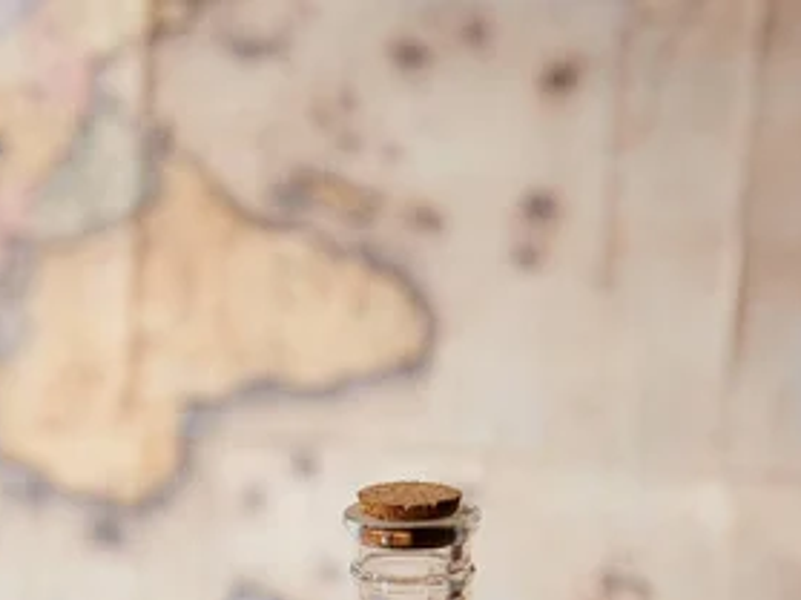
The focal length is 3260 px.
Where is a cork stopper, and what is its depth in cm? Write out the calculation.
Location: (409, 515)
Endpoints: (345, 515), (472, 518)
Span in the image = sqrt((472 - 345)**2 + (518 - 515)**2) = 127 px
True span ~ 2.4 cm
Depth = focal length * true span / span in the image = 3260 * 2.4 / 127 = 61.6 cm
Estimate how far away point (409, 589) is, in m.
0.628
